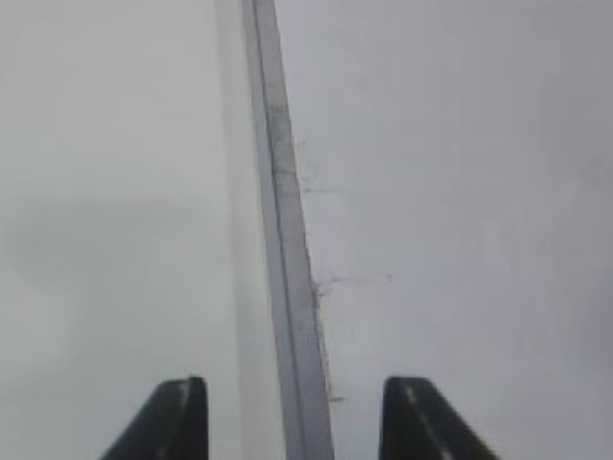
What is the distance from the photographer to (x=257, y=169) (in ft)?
1.34

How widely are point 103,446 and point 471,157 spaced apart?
8.06 inches

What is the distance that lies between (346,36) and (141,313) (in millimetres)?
191

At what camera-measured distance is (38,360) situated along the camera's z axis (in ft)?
1.16

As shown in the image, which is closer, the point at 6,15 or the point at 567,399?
the point at 567,399

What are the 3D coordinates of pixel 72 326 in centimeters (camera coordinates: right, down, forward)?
(-9.6, 4.0, 36.2)

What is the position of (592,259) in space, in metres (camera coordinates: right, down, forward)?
(0.117, 0.012, 0.370)

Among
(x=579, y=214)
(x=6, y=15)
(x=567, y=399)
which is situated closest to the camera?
(x=567, y=399)

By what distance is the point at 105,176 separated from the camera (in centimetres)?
41.2

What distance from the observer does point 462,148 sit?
1.349ft

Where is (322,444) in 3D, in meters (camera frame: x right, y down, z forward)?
(0.006, 0.078, 0.326)

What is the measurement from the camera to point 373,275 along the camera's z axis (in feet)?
1.21

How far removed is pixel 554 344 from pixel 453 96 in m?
0.14

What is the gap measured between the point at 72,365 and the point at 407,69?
219 millimetres

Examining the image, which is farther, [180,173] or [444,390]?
[180,173]

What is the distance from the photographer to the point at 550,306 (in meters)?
0.36

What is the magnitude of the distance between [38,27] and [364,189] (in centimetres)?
21.4

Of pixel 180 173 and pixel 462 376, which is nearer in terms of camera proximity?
pixel 462 376

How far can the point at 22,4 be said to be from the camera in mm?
495

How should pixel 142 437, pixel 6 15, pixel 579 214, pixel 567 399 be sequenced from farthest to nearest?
pixel 6 15, pixel 579 214, pixel 567 399, pixel 142 437

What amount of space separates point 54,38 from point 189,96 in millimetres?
92

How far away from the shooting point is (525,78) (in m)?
0.44

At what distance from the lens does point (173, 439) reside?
0.10 metres
